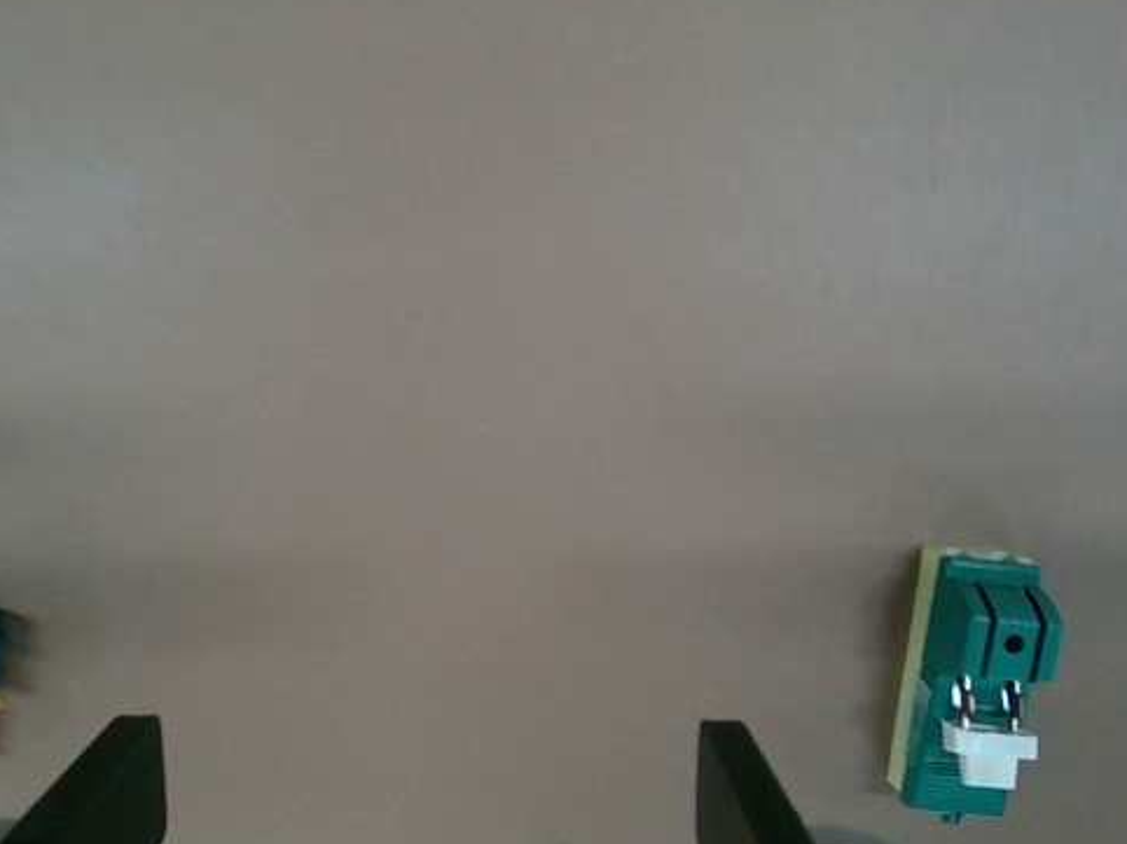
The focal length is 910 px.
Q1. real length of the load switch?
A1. About 5.1 inches.

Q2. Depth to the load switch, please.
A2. About 15.7 inches.

